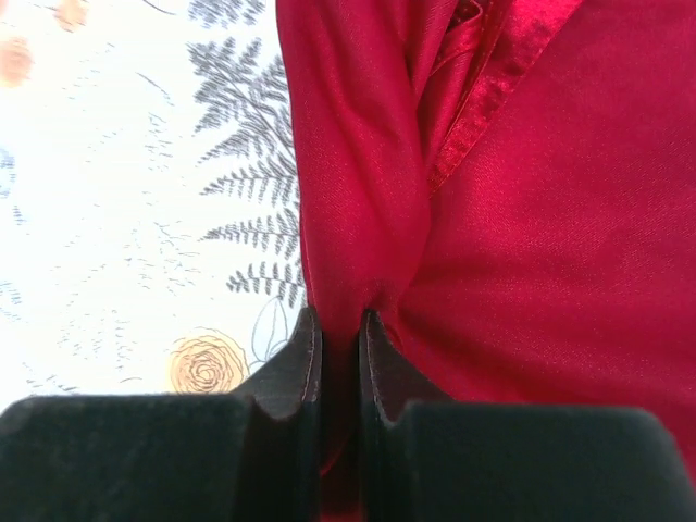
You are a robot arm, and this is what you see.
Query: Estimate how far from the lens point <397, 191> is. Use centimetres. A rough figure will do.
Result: 13 centimetres
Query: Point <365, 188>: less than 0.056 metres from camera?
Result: no
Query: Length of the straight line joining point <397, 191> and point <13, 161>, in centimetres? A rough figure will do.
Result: 19 centimetres
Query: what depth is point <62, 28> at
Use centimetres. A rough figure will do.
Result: 19 centimetres
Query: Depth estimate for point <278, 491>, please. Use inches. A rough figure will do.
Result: 2 inches
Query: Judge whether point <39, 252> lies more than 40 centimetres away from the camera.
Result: no
